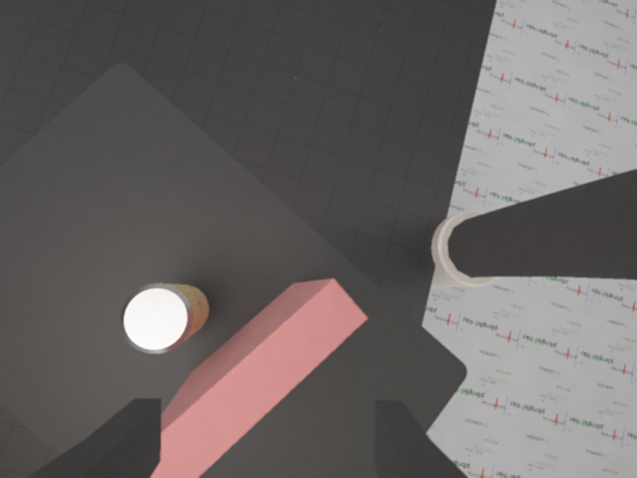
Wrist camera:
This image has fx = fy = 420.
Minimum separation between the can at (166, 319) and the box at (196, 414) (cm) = 2.9
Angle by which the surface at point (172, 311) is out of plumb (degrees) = 90
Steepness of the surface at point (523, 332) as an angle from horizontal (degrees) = 0
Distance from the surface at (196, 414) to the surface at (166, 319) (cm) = 11.7
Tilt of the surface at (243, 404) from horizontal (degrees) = 0
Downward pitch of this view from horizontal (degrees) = 79
